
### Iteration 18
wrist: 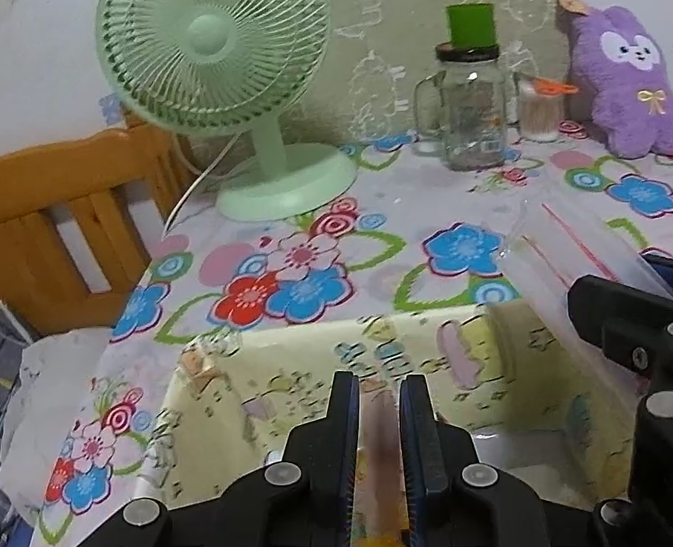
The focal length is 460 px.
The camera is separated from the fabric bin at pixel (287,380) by 20.2 centimeters.
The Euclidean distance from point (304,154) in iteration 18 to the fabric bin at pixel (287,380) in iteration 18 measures 39.7 centimeters.

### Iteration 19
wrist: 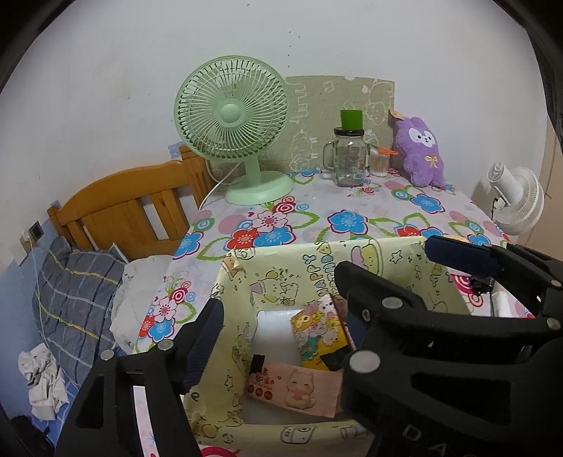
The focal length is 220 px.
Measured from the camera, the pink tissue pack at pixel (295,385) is 14.9 centimeters away.
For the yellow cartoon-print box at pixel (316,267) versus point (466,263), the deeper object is the yellow cartoon-print box at pixel (316,267).
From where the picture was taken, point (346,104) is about 47.8 centimeters away.
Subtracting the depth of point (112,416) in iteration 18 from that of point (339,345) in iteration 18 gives -10.5 centimeters.
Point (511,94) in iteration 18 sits 55.6 centimeters from the camera.
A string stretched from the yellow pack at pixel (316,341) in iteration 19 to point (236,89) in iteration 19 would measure 37.1 centimeters.
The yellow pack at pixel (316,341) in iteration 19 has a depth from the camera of 17.2 centimeters.
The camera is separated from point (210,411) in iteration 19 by 9.9 centimeters.
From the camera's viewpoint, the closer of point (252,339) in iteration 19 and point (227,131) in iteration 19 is point (252,339) in iteration 19.
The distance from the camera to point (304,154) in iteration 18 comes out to 54.9 centimeters.
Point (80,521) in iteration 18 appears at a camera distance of 22.6 centimeters.
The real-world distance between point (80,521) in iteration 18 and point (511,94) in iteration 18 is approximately 65.5 centimeters.
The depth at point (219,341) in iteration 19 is 13.7 centimeters.
